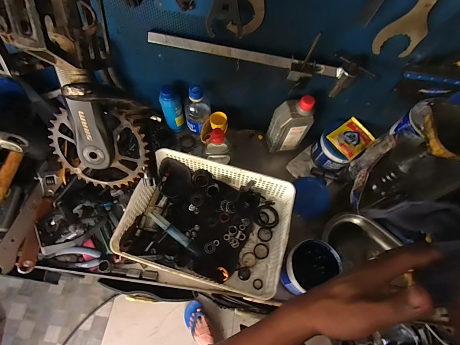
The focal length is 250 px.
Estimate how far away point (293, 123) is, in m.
0.59
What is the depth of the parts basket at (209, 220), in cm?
56.0
